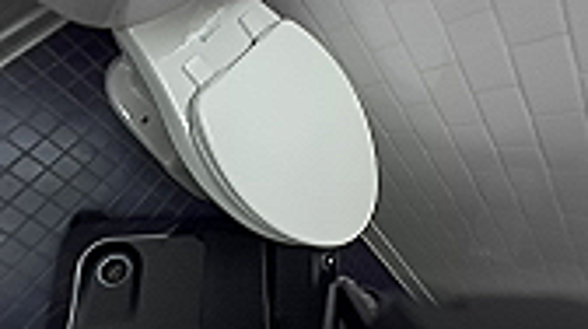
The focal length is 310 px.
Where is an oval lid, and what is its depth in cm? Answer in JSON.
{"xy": [281, 124], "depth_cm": 58.5}
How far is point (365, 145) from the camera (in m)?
0.73
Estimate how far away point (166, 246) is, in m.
0.63
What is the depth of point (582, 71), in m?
0.48
